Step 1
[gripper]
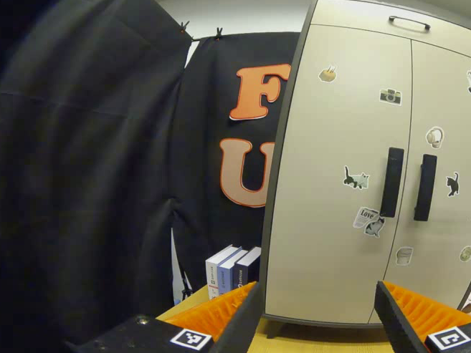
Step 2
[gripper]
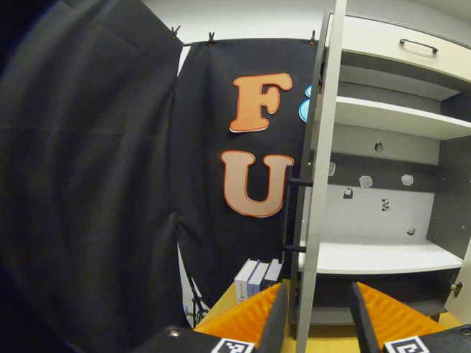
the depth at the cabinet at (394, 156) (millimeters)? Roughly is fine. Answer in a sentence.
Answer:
The cabinet at (394, 156) lies at roughly 669 millimetres from the camera.
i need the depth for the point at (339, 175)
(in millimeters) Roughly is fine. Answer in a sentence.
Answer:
Along the camera's viewing axis, the point at (339, 175) is 733 millimetres out.
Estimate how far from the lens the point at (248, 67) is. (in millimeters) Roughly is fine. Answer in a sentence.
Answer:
Judging by eye, the point at (248, 67) is 1019 millimetres from the camera.
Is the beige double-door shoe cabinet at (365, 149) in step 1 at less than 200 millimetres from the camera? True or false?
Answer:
false
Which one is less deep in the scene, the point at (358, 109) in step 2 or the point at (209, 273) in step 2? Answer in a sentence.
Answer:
When the point at (358, 109) in step 2 and the point at (209, 273) in step 2 are compared by distance to the camera, the closer is the point at (358, 109) in step 2.
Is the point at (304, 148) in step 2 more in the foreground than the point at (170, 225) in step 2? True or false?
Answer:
true
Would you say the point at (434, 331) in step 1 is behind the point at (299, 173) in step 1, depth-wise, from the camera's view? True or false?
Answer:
false
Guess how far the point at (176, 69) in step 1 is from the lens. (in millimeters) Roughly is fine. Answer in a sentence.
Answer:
The camera sees the point at (176, 69) in step 1 at a depth of 1055 millimetres.
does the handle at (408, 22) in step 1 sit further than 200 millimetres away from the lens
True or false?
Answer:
true
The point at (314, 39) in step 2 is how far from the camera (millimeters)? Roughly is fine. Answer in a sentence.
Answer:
The camera sees the point at (314, 39) in step 2 at a depth of 933 millimetres.
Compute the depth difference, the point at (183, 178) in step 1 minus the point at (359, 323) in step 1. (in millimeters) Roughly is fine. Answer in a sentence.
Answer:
Depth-wise, the point at (183, 178) in step 1 exceeds the point at (359, 323) in step 1 by 720 millimetres.
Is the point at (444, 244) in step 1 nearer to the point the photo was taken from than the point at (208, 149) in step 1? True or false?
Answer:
true
